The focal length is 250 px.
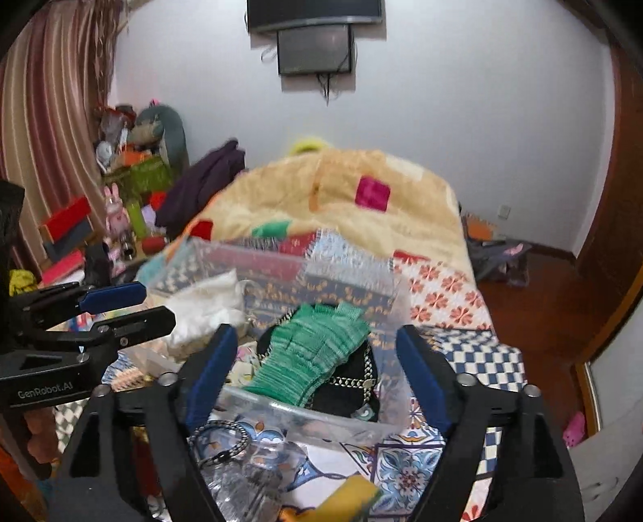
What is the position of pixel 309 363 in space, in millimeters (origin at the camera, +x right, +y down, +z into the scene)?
(-9, 80, 186)

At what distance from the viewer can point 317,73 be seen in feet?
3.484

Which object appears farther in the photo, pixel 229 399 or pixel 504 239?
pixel 504 239

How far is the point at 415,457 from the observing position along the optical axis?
0.161 meters

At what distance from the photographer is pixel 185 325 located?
0.675 ft

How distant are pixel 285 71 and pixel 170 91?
0.891 meters

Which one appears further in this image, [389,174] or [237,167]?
[237,167]

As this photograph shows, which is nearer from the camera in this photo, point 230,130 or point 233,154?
point 233,154

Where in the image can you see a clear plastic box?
(281, 414)

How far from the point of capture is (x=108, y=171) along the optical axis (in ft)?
3.725

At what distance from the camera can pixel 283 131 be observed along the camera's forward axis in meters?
1.341

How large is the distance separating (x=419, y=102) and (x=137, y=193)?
1740 millimetres

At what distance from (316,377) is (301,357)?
0.067ft

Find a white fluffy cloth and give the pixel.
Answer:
[204, 309]

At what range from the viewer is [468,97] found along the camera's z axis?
974 mm

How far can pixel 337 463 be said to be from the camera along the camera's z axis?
15.9 cm

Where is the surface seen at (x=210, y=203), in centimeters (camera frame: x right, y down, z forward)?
(-33.6, -17.7, 70.0)

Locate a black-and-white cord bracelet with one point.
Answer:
(220,439)

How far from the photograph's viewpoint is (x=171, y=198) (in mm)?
742

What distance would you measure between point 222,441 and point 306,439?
7.5cm

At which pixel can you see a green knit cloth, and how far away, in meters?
[318, 345], 0.190 meters
